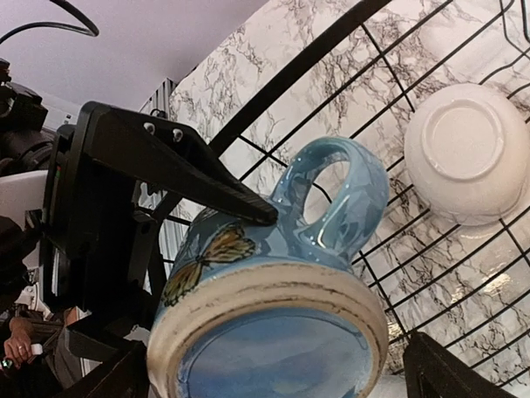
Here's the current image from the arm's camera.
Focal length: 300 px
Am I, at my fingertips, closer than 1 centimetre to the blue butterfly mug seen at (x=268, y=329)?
no

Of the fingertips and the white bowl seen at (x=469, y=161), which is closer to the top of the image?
The white bowl seen at (x=469, y=161) is nearer the top of the image than the fingertips.

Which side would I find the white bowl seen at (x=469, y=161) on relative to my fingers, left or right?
Right, judging by the image.

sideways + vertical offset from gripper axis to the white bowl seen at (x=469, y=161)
You'd move 0.127 metres right and 0.040 metres up.

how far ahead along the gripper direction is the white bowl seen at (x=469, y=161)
About 0.101 metres.

